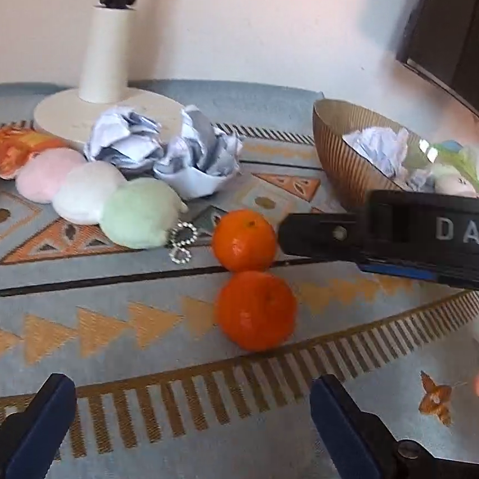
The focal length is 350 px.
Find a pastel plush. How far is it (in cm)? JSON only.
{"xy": [143, 210], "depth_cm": 18.3}
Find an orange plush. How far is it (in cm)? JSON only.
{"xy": [3, 149], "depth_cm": 20.1}
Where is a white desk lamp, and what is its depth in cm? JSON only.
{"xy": [68, 114], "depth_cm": 27.1}
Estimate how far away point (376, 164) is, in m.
0.259
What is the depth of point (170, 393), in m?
0.147
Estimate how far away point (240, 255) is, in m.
0.188
